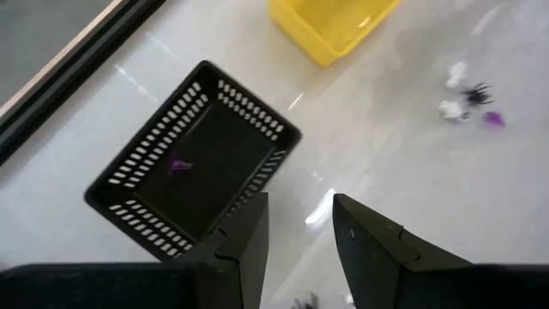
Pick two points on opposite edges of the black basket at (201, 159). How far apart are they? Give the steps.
Physical span ≈ 15.3 cm
Opposite edges: (132, 237), (255, 96)
Apparent span = √((255 − 132)² + (237 − 96)²) = 187 px
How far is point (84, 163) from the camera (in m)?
0.277
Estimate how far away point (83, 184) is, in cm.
27.4
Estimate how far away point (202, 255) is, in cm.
6.1
